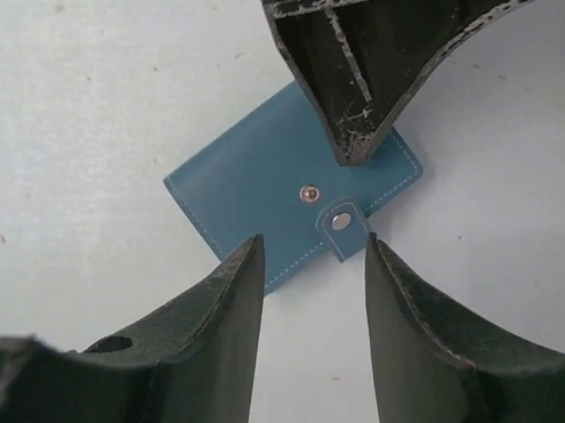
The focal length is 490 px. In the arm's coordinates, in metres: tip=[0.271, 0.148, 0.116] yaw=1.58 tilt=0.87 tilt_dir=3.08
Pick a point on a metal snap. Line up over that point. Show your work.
Metal snap: pixel (342, 219)
Spot straight below the gripper: (298, 225)
Error right in the picture: about 0.020 m
Error up in the picture: about 0.003 m
Picture right, in the arm's axes = (cos(yaw), sin(yaw)) = (cos(1.58), sin(1.58)) = (-0.009, 1.000)
Picture up, in the arm's axes = (-sin(yaw), cos(yaw)) = (-1.000, -0.009)
Move = error right * picture right + error up * picture up = 0.020 * (-0.009, 1.000) + 0.003 * (-1.000, -0.009) = (-0.003, 0.020) m
Target = tip + move = (0.271, 0.148) + (-0.003, 0.020) = (0.268, 0.168) m
Length of the move = sqrt((-0.003)^2 + 0.020^2) = 0.02022 m
Lined up before moving (within 0.02 m)? 0.02022 >= 0.02, so no
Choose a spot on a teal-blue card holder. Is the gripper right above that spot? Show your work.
Teal-blue card holder: pixel (265, 185)
Spot straight below the gripper: (298, 225)
Error right in the picture: about -0.015 m
Error up in the picture: about 0.019 m
Picture right, in the arm's axes = (cos(yaw), sin(yaw)) = (cos(1.58), sin(1.58)) = (-0.009, 1.000)
Picture up, in the arm's axes = (-sin(yaw), cos(yaw)) = (-1.000, -0.009)
Move = error right * picture right + error up * picture up = -0.015 * (-0.009, 1.000) + 0.019 * (-1.000, -0.009) = (-0.019, -0.015) m
Target = tip + move = (0.271, 0.148) + (-0.019, -0.015) = (0.252, 0.133) m
Length of the move = sqrt((-0.019)^2 + (-0.015)^2) = 0.024 m
Lined up (within 0.02 m)? 0.024 >= 0.02, so no
